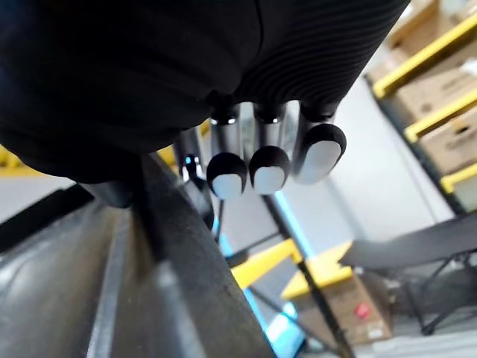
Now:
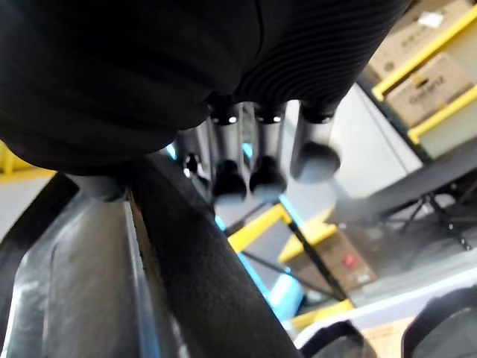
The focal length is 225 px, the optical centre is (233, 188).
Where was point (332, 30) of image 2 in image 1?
on the gripper
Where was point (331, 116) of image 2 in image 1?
on the gripper
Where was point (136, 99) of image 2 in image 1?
on the gripper
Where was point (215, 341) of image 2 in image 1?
out of view
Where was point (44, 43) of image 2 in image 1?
on the gripper
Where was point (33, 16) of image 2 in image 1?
on the gripper
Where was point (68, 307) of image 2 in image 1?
out of view
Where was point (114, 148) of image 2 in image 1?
on the gripper
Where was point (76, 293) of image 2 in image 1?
out of view
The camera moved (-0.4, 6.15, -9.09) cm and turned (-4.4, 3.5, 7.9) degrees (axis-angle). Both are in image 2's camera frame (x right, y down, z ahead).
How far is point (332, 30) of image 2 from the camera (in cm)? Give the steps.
Same point in image 1: it moves with the camera, so can't triangulate
Depth ≈ 6.0 cm
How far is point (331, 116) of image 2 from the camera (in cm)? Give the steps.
Same point in image 1: it moves with the camera, so can't triangulate
Depth ≈ 10.0 cm
